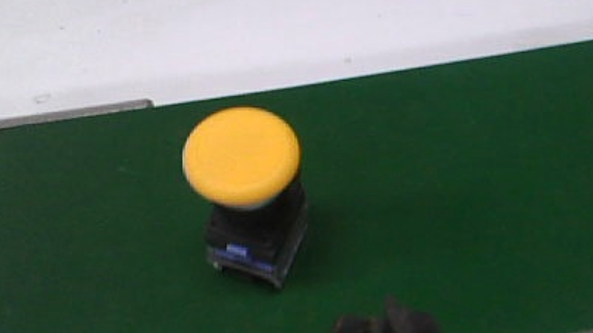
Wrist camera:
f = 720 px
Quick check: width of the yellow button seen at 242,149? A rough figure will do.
Somewhere near 4 cm.
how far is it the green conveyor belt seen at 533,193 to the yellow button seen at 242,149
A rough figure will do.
That's roughly 14 cm.
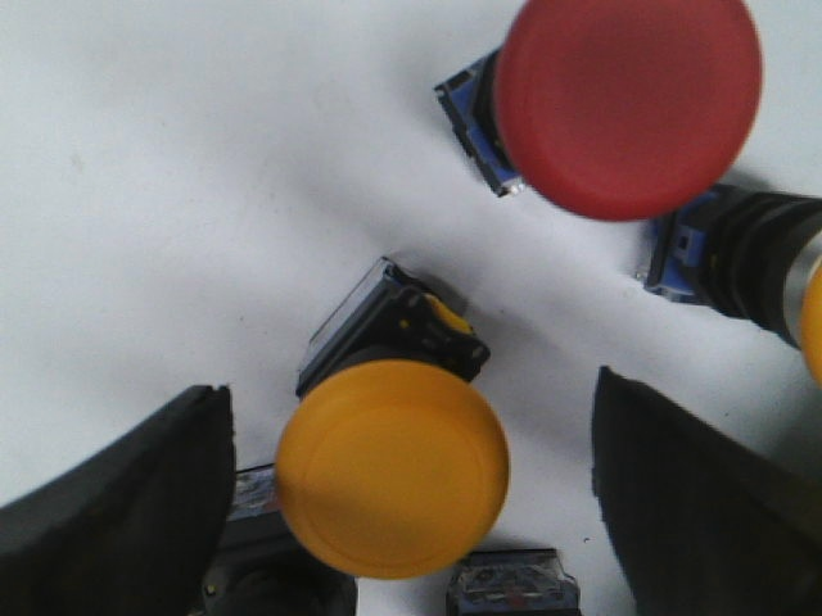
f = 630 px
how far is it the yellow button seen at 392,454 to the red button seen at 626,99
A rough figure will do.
That's roughly 6 cm.
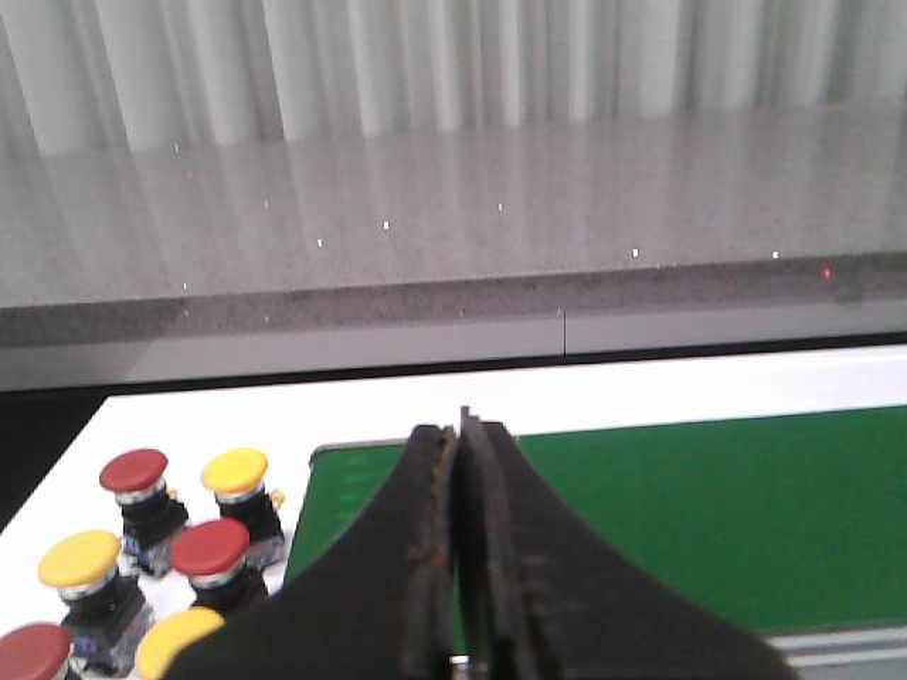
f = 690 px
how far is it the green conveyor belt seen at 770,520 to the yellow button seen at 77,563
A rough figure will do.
That's roughly 35 cm.
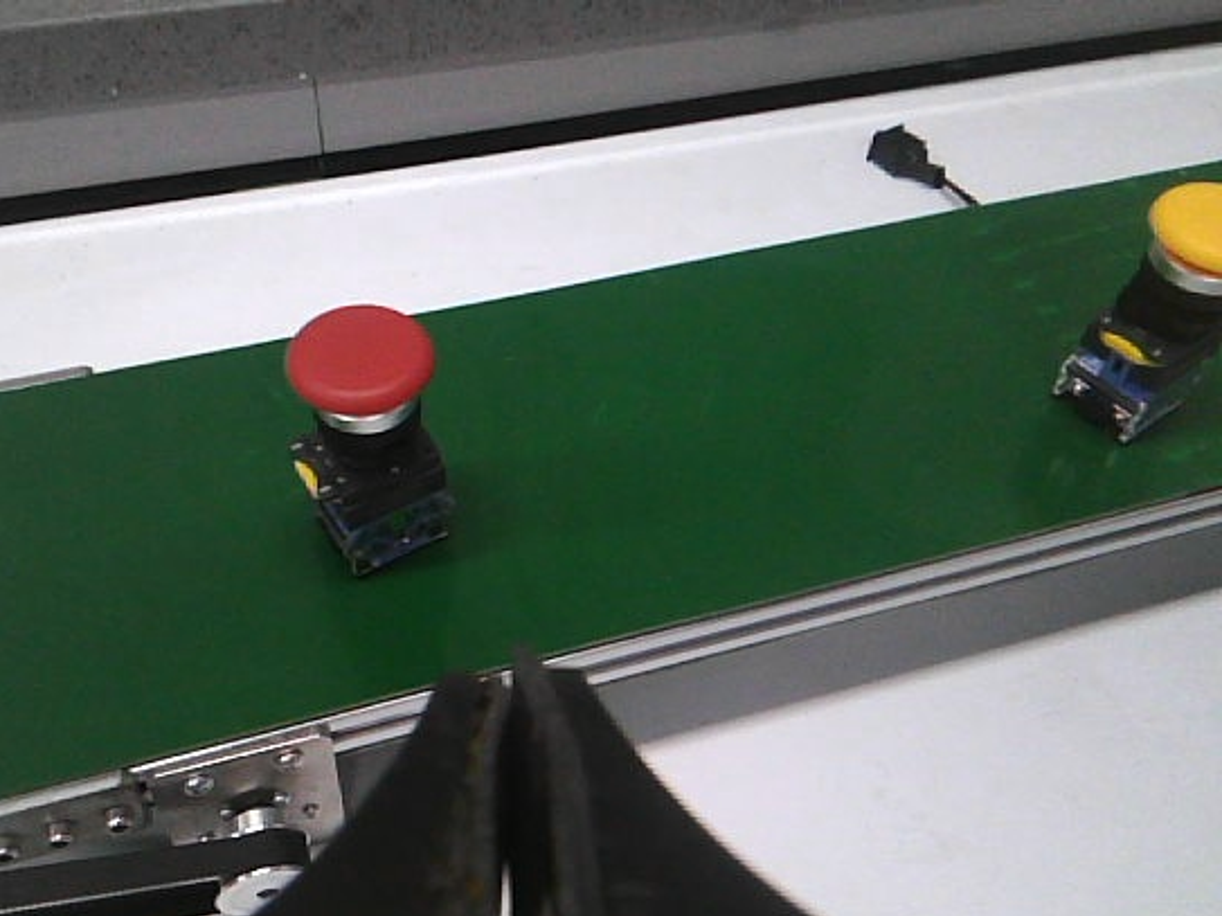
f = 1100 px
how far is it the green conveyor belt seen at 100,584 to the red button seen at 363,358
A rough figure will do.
That's roughly 11 cm.
